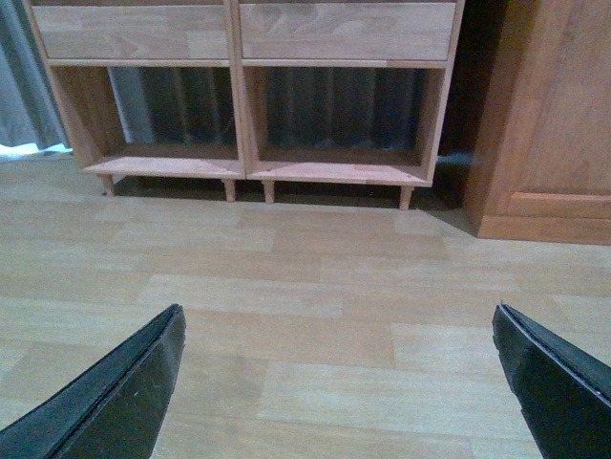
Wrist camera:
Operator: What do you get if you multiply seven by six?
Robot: Seven multiplied by six is 42.
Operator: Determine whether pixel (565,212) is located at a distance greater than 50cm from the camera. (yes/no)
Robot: Yes.
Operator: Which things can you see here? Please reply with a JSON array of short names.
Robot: ["wooden floor", "light wood shelving units", "darker wooden cabinet", "grey-blue curtain", "gripper fingers"]
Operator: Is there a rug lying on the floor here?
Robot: No, the visible floor is bare.
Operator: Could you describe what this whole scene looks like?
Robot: The view is of a room with a pale wooden floor that is mostly bare. At the back stand light wood shelving units on short legs, with a darker wooden cabinet to the right and a grey-blue curtain behind. Two dark gripper fingers reach in from the lower left and right corners.
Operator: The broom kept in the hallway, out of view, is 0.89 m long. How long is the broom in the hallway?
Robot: 0.89 m
